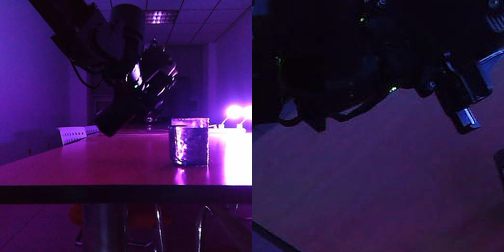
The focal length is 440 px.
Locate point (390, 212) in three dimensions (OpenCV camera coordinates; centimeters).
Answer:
(1.3, 9.1, 45.5)

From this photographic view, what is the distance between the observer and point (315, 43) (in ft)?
0.958

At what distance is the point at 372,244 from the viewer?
1.408 feet

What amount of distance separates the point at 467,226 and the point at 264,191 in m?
0.247

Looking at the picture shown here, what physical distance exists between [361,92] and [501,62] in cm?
36.3

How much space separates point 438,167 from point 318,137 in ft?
0.584

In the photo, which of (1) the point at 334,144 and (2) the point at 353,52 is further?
(1) the point at 334,144

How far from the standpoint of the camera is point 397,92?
623 mm

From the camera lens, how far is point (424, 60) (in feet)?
1.086

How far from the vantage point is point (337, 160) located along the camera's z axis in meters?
0.540

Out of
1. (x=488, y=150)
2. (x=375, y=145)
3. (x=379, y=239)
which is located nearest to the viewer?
(x=379, y=239)

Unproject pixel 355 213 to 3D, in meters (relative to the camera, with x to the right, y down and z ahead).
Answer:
(-0.024, 0.093, 0.466)

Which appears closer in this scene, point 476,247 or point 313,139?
point 476,247

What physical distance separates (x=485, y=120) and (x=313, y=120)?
27.9 centimetres

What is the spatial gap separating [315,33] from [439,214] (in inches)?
9.20

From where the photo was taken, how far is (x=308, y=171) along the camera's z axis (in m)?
0.537

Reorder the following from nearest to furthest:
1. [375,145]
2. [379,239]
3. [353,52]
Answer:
[353,52] → [379,239] → [375,145]

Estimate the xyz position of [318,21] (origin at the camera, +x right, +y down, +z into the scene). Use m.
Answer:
(-0.037, -0.066, 0.283)

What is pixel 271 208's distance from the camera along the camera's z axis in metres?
0.504

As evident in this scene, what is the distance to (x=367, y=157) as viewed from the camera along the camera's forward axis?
1.742 ft

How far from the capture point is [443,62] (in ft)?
1.089

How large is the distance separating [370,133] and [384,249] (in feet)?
0.600
